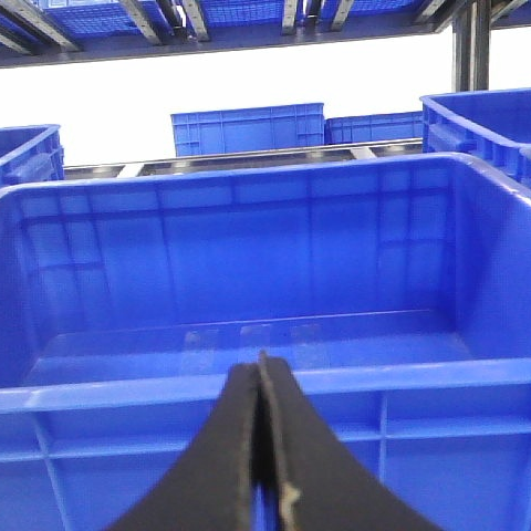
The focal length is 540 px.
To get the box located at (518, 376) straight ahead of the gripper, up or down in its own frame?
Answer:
Down
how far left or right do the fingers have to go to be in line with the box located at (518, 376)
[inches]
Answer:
Right by 3.8 in
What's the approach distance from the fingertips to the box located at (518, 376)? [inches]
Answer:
3.1 in
